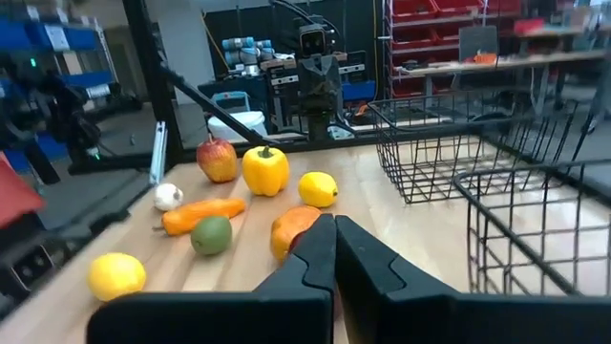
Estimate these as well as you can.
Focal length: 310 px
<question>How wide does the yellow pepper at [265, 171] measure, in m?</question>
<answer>0.08 metres</answer>
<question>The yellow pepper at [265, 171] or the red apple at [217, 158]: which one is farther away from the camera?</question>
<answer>the red apple</answer>
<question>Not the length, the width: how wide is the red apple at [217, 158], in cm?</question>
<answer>7 centimetres</answer>
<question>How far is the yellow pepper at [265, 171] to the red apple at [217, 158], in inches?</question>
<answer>5 inches</answer>
